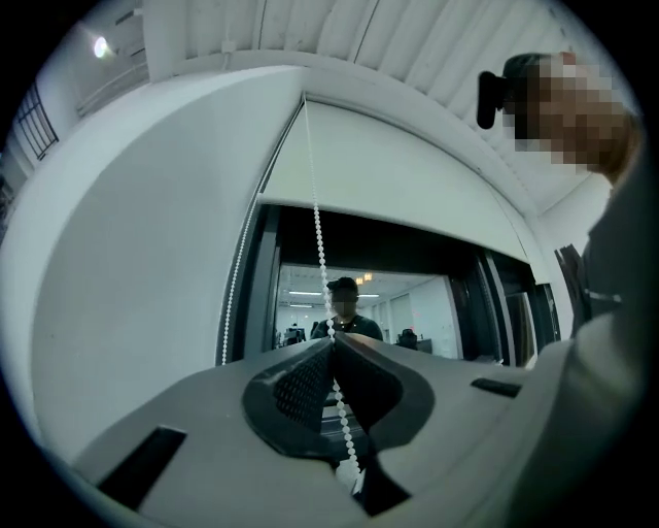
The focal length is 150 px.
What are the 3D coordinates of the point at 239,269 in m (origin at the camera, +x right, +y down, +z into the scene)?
(-0.158, 0.014, 0.248)

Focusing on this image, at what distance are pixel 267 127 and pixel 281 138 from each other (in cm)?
13.3

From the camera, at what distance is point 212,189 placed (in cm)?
15.5

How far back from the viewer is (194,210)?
0.128 meters

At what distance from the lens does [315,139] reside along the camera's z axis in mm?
445

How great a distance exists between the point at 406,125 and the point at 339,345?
1.324 metres

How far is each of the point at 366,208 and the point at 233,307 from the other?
0.333m

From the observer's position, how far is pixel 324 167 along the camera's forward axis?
1.246ft

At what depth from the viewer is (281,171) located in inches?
13.31

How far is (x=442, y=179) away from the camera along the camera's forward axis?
1.870 ft

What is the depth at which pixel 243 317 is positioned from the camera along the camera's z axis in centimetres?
24.5

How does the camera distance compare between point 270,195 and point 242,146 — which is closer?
point 242,146

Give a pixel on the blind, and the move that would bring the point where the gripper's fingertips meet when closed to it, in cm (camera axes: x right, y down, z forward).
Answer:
[403, 182], offset (23.0, -31.4, 33.7)

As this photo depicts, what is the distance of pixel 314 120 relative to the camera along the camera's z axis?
0.535m

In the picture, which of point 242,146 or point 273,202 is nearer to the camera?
point 242,146

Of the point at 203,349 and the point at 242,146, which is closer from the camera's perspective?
the point at 203,349

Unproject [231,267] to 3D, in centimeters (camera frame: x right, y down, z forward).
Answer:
(-16.3, 1.0, 23.1)

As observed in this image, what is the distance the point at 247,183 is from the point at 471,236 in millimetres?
677
